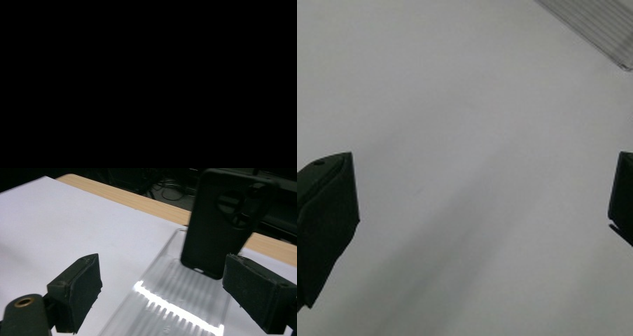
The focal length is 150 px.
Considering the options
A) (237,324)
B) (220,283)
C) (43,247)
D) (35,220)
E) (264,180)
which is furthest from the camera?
(35,220)

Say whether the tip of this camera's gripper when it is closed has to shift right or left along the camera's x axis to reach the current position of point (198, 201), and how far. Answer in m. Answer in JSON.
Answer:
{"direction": "right", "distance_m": 0.055}

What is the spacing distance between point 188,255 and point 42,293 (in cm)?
25.2

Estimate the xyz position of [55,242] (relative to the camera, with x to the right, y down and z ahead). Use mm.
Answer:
(-202, -20, 328)

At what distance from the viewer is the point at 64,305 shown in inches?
2.43

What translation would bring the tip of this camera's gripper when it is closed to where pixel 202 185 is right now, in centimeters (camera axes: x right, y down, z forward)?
(5.5, -8.4, 6.5)

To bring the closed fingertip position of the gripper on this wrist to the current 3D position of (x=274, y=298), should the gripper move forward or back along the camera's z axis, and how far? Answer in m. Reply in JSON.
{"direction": "back", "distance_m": 0.050}

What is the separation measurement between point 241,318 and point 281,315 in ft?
0.630

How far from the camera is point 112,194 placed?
0.502 meters

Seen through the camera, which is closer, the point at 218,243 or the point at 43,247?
the point at 218,243

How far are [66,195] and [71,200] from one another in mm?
39

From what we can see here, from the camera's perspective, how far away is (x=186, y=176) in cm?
173.1

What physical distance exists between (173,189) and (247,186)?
176.1 centimetres

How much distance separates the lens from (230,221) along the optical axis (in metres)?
0.191

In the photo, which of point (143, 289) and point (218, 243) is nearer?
point (218, 243)

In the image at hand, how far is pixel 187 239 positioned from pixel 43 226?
33.9cm

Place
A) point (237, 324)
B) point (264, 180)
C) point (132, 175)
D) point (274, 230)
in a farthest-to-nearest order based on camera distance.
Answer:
point (132, 175) → point (274, 230) → point (237, 324) → point (264, 180)

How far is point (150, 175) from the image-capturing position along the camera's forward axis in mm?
1761

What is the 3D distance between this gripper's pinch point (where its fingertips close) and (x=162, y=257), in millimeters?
188

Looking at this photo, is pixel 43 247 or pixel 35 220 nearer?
pixel 43 247

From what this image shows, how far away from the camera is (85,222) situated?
37.3 cm

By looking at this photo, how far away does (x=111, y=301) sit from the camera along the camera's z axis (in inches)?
9.46

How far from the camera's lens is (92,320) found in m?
0.222

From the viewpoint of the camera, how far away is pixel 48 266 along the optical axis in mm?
285

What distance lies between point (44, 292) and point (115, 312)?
0.129 meters

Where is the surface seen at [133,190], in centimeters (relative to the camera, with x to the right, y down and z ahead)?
(-15.8, -65.4, 162.8)

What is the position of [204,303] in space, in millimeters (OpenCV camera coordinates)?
(87, 81, 235)
